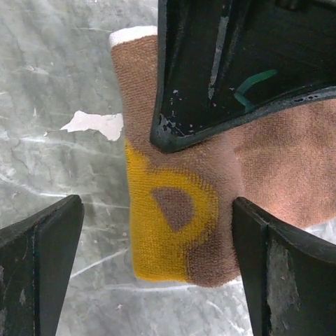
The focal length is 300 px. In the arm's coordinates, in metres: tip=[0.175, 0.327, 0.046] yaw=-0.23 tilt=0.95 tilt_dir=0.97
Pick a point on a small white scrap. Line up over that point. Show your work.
Small white scrap: pixel (92, 123)
Going straight down, the gripper lands at: (155, 204)
Offset right in the image ≈ -0.021 m
Offset up in the image ≈ 0.043 m
Image right, in the arm's axes = (cos(yaw), sin(yaw)) = (cos(-0.23), sin(-0.23)) = (0.974, -0.228)
Image up, in the arm's axes = (-sin(yaw), cos(yaw)) = (0.228, 0.974)
Move = offset right × image right + offset up × image up = -0.021 × (0.974, -0.228) + 0.043 × (0.228, 0.974) = (-0.011, 0.047) m
Goal = tip + move = (0.175, 0.327) + (-0.011, 0.047) = (0.164, 0.374) m
Length of the move = √((-0.011)² + 0.047²) = 0.048 m
Lined up before the move (within 0.02 m)? 0.048 ≥ 0.02, so no
